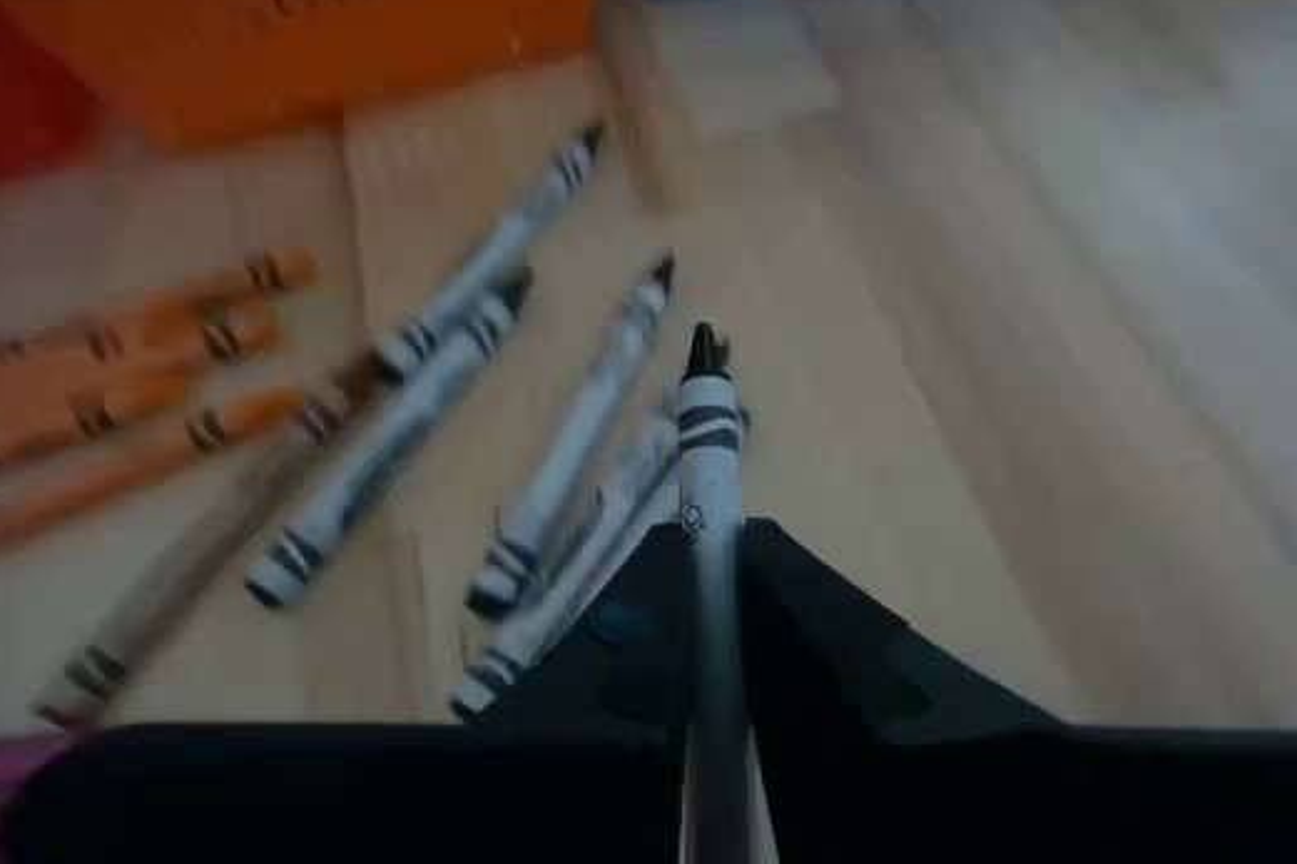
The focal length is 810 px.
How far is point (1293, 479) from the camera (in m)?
0.153
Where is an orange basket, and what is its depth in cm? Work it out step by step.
Position in the image: (220, 51)
Opposite edges: (60, 56), (553, 56)
Apparent span = 553 − 60 = 493 px
Actual span ≈ 12.3 cm
Distance = focal length × actual span / apparent span = 810 × 12.3 / 493 = 20.2 cm
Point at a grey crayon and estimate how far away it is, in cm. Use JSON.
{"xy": [404, 352], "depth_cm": 17.8}
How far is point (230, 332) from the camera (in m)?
0.185
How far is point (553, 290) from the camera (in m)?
0.191
